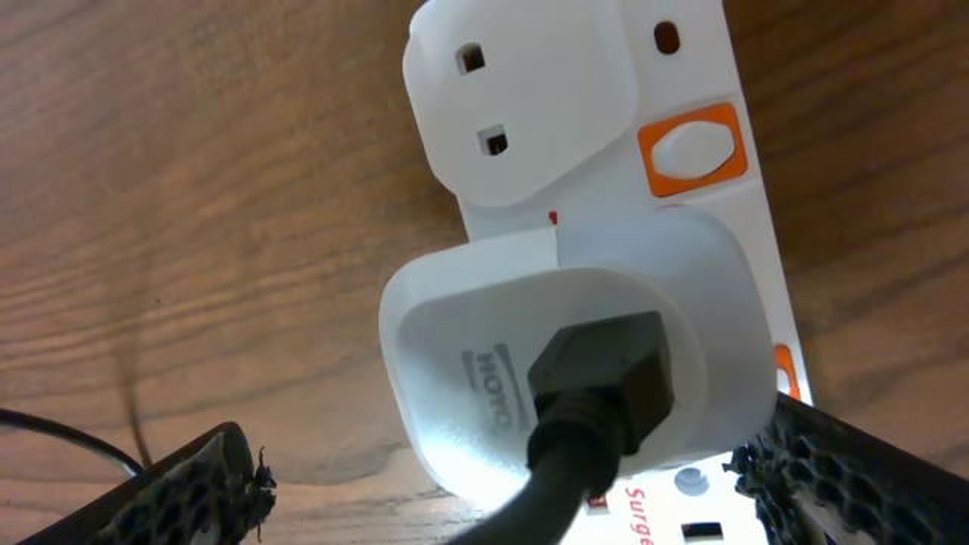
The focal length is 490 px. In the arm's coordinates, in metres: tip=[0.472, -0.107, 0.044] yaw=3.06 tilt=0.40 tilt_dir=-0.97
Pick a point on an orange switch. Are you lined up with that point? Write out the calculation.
Orange switch: pixel (692, 149)
Going straight down, the gripper lands at: (478, 450)
Gap right in the picture ≈ 0.039 m
Gap up in the picture ≈ 0.059 m
Picture right, in the arm's axes = (cos(yaw), sin(yaw)) = (cos(3.06), sin(3.06)) = (-0.997, 0.082)
Picture up, in the arm's axes = (-sin(yaw), cos(yaw)) = (-0.082, -0.997)
Move = gap right × picture right + gap up × picture up = 0.039 × (-0.997, 0.082) + 0.059 × (-0.082, -0.997) = (-0.044, -0.056) m
New position = tip + move = (0.472, -0.107) + (-0.044, -0.056) = (0.428, -0.163) m
Distance to move = √((-0.044)² + (-0.056)²) = 0.071 m
Lined up (within 0.02 m)? 0.071 ≥ 0.02, so no
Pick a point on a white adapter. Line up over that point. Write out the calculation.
White adapter: pixel (453, 327)
Going straight down, the gripper lands at: (478, 450)
Gap right in the picture ≈ -0.002 m
Gap up in the picture ≈ 0.026 m
Picture right, in the arm's axes = (cos(yaw), sin(yaw)) = (cos(3.06), sin(3.06)) = (-0.997, 0.082)
Picture up, in the arm's axes = (-sin(yaw), cos(yaw)) = (-0.082, -0.997)
Move = gap right × picture right + gap up × picture up = -0.002 × (-0.997, 0.082) + 0.026 × (-0.082, -0.997) = (0.000, -0.026) m
New position = tip + move = (0.472, -0.107) + (0.000, -0.026) = (0.472, -0.133) m
Distance to move = √(0.000² + (-0.026)²) = 0.026 m
Lined up to begin with (within 0.02 m)? 0.026 ≥ 0.02, so no
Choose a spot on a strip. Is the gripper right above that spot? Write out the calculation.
Strip: pixel (515, 91)
Going straight down, the gripper lands at: (478, 450)
Gap right in the picture ≈ 0.002 m
Gap up in the picture ≈ 0.071 m
Picture right, in the arm's axes = (cos(yaw), sin(yaw)) = (cos(3.06), sin(3.06)) = (-0.997, 0.082)
Picture up, in the arm's axes = (-sin(yaw), cos(yaw)) = (-0.082, -0.997)
Move = gap right × picture right + gap up × picture up = 0.002 × (-0.997, 0.082) + 0.071 × (-0.082, -0.997) = (-0.008, -0.071) m
New position = tip + move = (0.472, -0.107) + (-0.008, -0.071) = (0.464, -0.178) m
Distance to move = √((-0.008)² + (-0.071)²) = 0.071 m
Lined up (within 0.02 m)? 0.071 ≥ 0.02, so no
